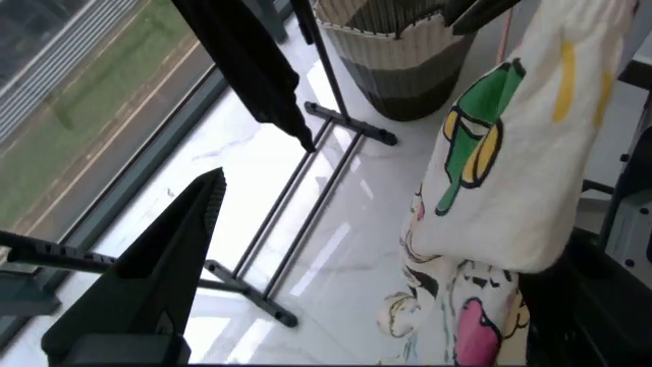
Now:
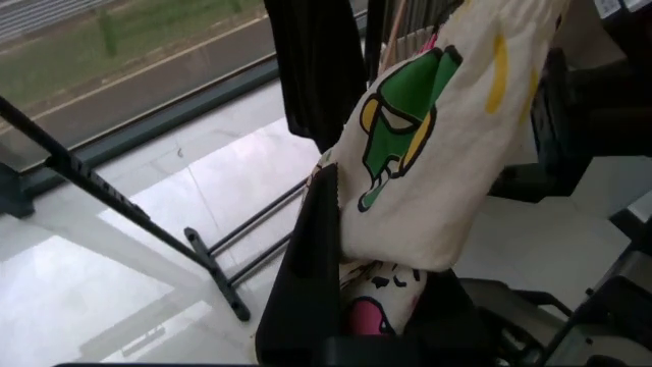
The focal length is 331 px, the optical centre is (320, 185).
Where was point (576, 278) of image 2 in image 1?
[604, 153]
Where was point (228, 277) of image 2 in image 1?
[262, 291]
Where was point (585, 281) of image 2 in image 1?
[615, 152]
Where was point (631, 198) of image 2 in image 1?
[632, 48]
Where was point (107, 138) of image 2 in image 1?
[96, 207]
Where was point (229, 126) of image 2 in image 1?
[206, 148]
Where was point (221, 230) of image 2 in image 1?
[238, 251]
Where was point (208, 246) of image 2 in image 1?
[231, 269]
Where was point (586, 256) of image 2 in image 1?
[606, 126]
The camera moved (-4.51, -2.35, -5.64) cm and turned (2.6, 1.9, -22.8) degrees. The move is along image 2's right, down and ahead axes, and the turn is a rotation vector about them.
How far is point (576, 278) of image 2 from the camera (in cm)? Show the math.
In image 1: (604, 153)
Lens distortion: too large to triangulate
Depth ≈ 112.8 cm
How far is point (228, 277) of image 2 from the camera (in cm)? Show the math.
In image 1: (262, 291)
Lens distortion: small
Without the rotation = (262, 291) rotated by (-2.6, -1.9, 22.8) degrees = (210, 275)
Shift in x = 210 − 228 = -18 px
Pixels from centre = 210 − 320 = -110 px
Depth = (focal length × move right − pixels from centre × move ahead) / shift = (331 × (-4.51) − (-110) × (-5.64)) / (-18) = (-1492.81 − 620.4) / (-18) = -2113.21 / (-18) = 117.4 cm
